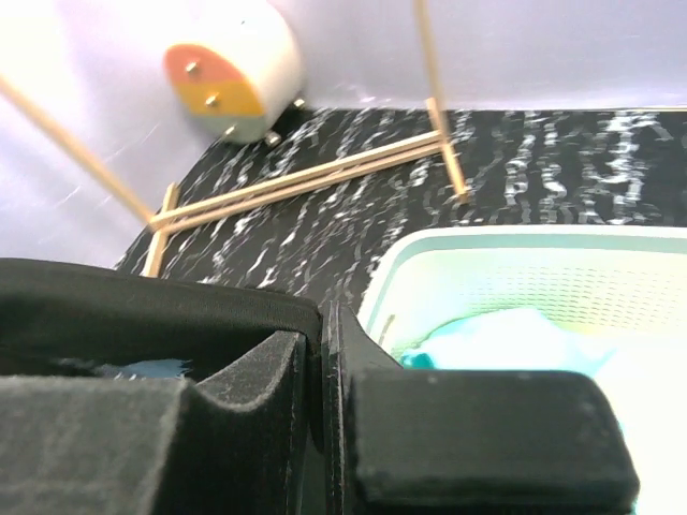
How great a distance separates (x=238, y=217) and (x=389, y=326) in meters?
0.51

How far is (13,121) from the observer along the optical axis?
0.72m

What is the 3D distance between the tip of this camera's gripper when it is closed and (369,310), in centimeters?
23.4

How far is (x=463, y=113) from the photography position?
2.579 ft

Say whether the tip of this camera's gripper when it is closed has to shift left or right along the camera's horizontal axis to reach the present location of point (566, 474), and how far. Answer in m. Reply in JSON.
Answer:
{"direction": "right", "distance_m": 0.024}

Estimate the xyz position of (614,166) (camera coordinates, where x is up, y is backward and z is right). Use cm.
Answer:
(13.8, -61.0, 39.5)

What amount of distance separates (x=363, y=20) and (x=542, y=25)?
1.014 feet

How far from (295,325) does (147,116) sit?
955 millimetres

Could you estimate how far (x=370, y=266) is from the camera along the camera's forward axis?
653mm

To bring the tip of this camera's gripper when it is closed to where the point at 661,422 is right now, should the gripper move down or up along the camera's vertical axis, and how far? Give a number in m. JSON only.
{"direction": "down", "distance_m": 0.142}

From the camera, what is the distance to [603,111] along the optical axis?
0.68 m

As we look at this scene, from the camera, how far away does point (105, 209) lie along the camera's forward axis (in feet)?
2.90

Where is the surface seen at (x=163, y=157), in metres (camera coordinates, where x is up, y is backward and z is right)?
(0.240, -0.966, -0.415)

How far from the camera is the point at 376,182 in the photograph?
75.8cm

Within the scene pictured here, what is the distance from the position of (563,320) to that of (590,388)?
46.2 cm

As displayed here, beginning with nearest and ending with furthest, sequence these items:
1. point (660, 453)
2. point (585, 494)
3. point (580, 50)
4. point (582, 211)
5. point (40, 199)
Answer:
point (585, 494) → point (660, 453) → point (582, 211) → point (580, 50) → point (40, 199)

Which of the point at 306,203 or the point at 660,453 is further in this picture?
the point at 306,203

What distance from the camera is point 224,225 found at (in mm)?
830

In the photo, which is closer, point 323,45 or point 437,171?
point 437,171

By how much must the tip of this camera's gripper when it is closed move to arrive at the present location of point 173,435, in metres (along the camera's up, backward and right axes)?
(0.001, 0.112, -0.007)

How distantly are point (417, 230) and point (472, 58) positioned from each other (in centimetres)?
33.1

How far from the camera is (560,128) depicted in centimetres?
68.6

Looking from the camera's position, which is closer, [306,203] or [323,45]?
[306,203]

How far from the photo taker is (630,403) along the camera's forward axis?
0.43 m

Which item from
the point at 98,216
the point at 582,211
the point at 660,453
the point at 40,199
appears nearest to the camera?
the point at 660,453

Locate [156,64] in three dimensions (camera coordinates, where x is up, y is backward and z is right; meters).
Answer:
(0.425, -0.905, -0.407)

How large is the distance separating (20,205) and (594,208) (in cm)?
94.8
